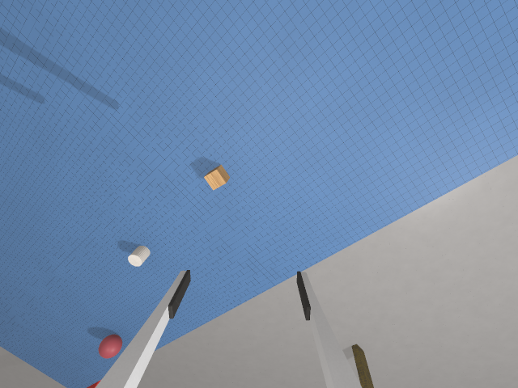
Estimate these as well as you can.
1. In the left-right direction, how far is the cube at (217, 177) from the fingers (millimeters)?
Left 45 millimeters
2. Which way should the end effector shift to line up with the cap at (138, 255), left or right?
Left
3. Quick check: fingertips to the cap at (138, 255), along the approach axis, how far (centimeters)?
Roughly 20 centimeters
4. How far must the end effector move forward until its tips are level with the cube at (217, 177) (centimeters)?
Roughly 16 centimeters
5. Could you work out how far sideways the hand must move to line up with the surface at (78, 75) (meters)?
Left 0.22 meters
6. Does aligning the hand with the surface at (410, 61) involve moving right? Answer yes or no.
Yes
